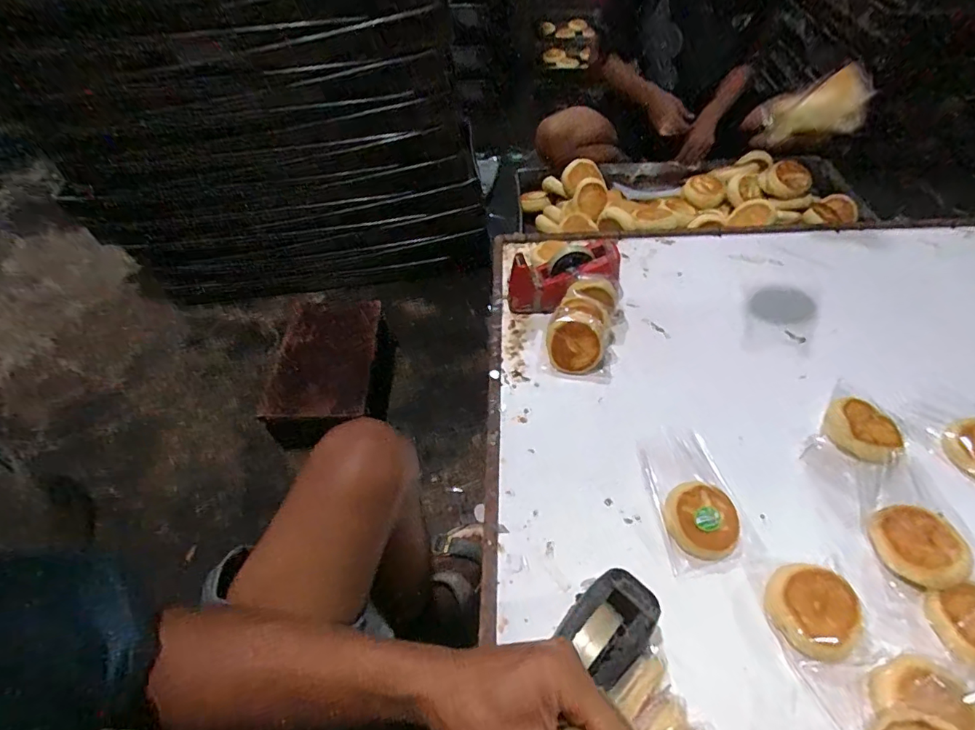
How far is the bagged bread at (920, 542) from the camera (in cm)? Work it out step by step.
Edges: (872, 547), (970, 547)
Physical span ~ 12.2 cm
Apparent span = 970 - 872 = 98 px
Focal length ~ 490 px
Distance = focal length * physical span / apparent span = 490 * 12.2 / 98 = 61.0 cm
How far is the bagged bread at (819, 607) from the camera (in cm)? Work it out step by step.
Edges: (765, 612), (862, 612)
Physical span ~ 11.5 cm
Apparent span = 862 - 765 = 97 px
Distance = focal length * physical span / apparent span = 490 * 11.5 / 97 = 58.1 cm
